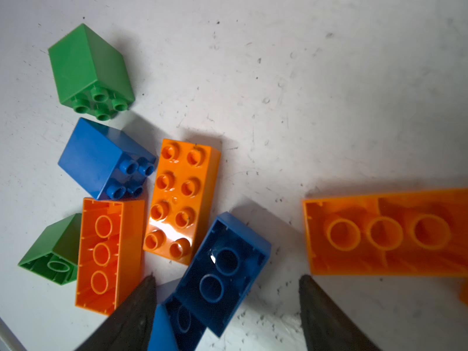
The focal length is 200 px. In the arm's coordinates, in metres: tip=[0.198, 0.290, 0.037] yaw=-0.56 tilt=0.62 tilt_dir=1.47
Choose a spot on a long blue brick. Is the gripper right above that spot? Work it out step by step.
Long blue brick: at (222, 267)
Going straight down, the gripper lands at: (229, 279)
Gap right in the picture ≈ -0.004 m
Gap up in the picture ≈ 0.005 m
Picture right, in the arm's axes = (cos(yaw), sin(yaw)) = (cos(-0.56), sin(-0.56)) = (0.847, -0.531)
Picture up, in the arm's axes = (-sin(yaw), cos(yaw)) = (0.531, 0.847)
Move = gap right · picture right + gap up · picture up = -0.004 · (0.847, -0.531) + 0.005 · (0.531, 0.847) = (-0.001, 0.006) m
New position = tip + move = (0.198, 0.290) + (-0.001, 0.006) = (0.197, 0.296) m
Length of the move = √((-0.001)² + 0.006²) = 0.006 m
Lined up (within 0.02 m)? 0.006 < 0.02, so yes
